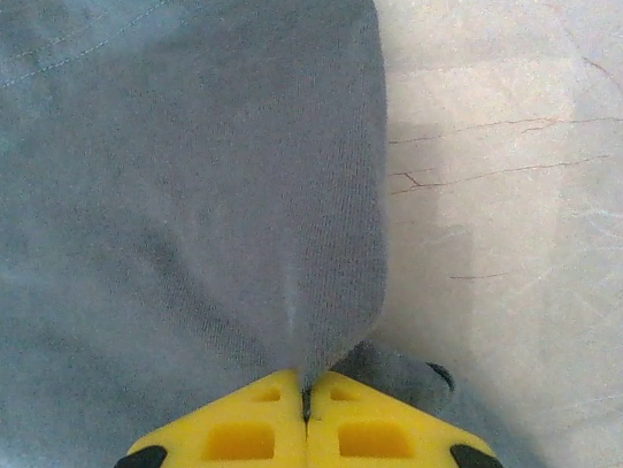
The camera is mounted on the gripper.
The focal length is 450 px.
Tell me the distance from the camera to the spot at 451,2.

The spot at 451,2 lies at roughly 11.7 cm from the camera.

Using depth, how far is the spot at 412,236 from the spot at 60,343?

The distance from the spot at 412,236 to the spot at 60,343 is 12.8 cm.

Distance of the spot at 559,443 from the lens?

The camera sees the spot at 559,443 at a depth of 13.3 cm.

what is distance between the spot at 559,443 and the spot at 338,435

As the crow flies, the spot at 559,443 to the spot at 338,435 is 9.8 cm.

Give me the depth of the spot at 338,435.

The z-distance from the camera to the spot at 338,435 is 7.0 cm.

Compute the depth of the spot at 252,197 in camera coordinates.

From where the picture was taken, the spot at 252,197 is about 13.4 cm away.

